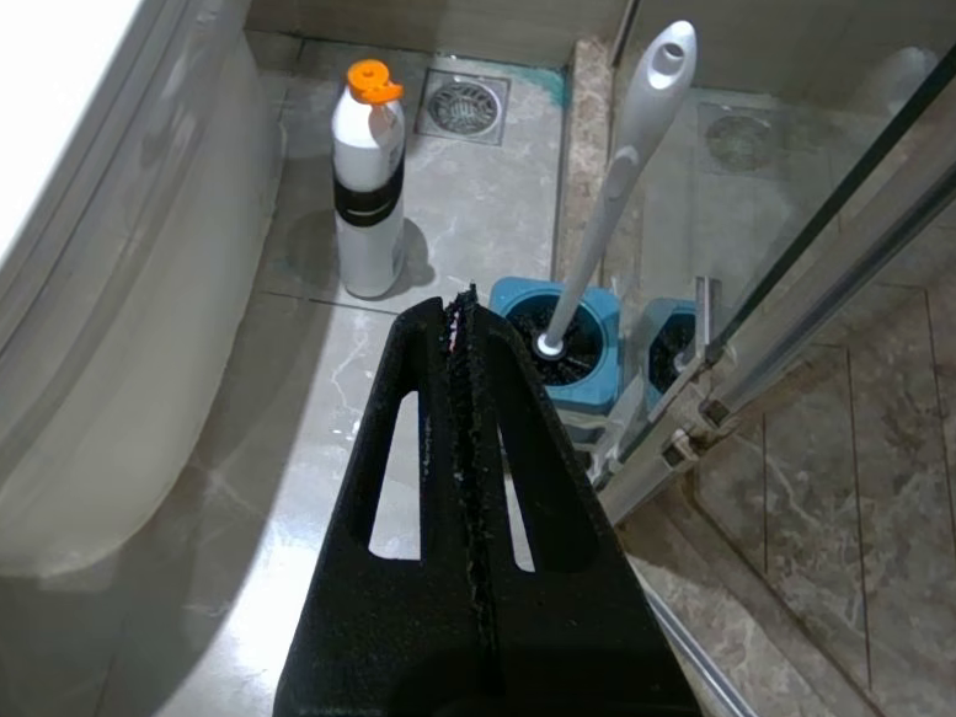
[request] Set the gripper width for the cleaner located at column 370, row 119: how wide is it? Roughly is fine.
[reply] approx. 6 centimetres
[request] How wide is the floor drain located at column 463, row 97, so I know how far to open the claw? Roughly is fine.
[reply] approx. 9 centimetres
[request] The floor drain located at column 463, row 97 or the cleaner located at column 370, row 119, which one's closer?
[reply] the cleaner
